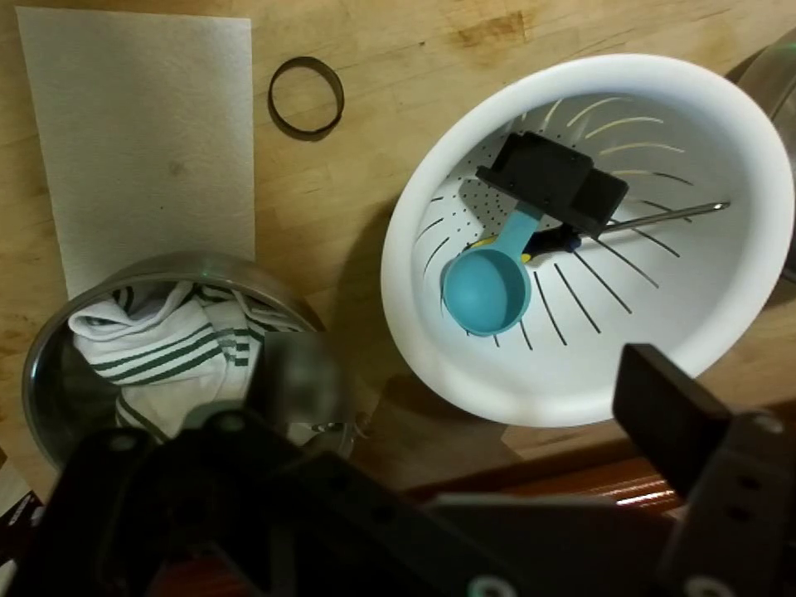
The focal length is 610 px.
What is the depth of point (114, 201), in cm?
54.0
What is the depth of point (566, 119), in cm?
48.1
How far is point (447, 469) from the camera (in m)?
0.694
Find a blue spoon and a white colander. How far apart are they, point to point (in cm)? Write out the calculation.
Blue spoon: at (484, 280), depth ≈ 50.4 cm
White colander: at (665, 287), depth ≈ 48.0 cm
Gap in the image plane ≈ 13.7 cm
Depth gap = 50.4 − 48.0 = 2.4 cm
Total distance = √(gap in the image plane² + depth gap²) = √(13.7² + 2.4²) = 13.9 cm
